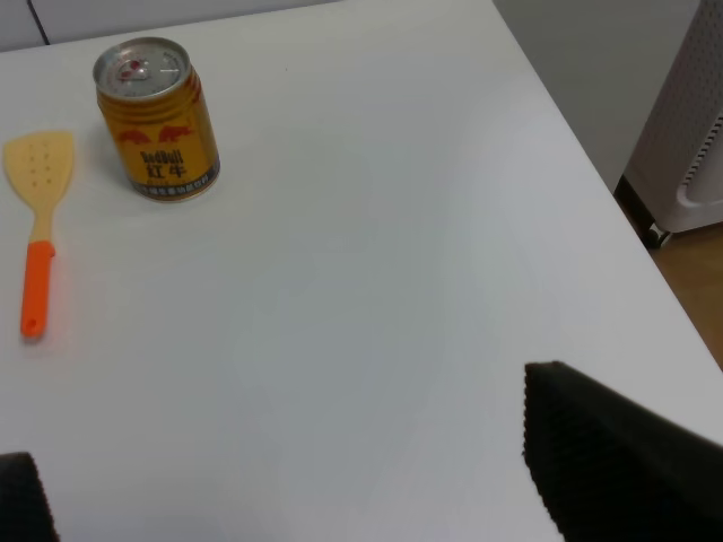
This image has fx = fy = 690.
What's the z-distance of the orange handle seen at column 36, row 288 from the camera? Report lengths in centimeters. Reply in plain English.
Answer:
40.6 cm from the camera.
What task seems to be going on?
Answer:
Possibly tabletop pick-and-place; nothing is gripped yet.
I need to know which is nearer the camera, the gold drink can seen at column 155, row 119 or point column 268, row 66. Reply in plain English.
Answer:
Pretty sure it's the gold drink can seen at column 155, row 119.
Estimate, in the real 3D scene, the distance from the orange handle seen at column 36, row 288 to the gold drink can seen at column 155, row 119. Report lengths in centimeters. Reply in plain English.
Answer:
roughly 12.1 cm
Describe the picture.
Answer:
A gold Red Bull can and a toy-like spatula with an orange handle sit on a white table, with dark gripper parts at the bottom edge and a grey object beyond the table at the right.
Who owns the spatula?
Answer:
The photo can't tell me who owns it.
